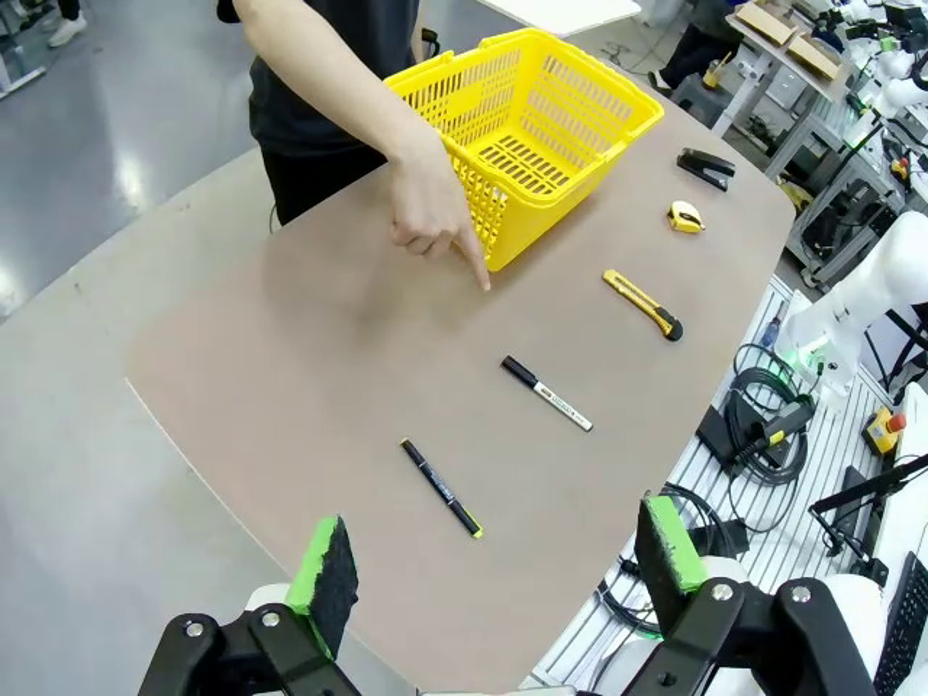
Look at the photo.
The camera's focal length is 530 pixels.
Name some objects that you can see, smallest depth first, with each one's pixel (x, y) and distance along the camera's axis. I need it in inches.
black highlighter pen: [470, 524], 21.2 in
black highlighter pen: [511, 364], 25.1 in
yellow utility knife: [670, 326], 28.2 in
yellow plastic basket: [529, 123], 32.4 in
black stapler: [717, 171], 36.5 in
cardboard box: [802, 50], 65.7 in

